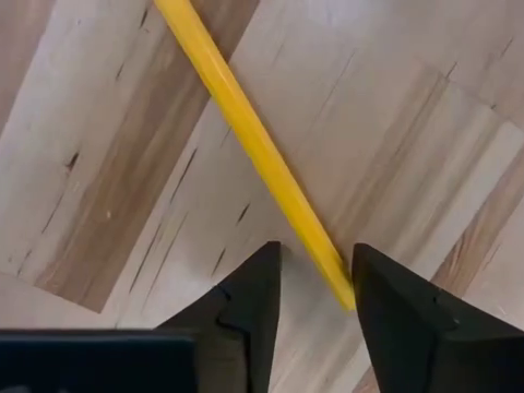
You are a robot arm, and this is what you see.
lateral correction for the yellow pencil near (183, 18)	left
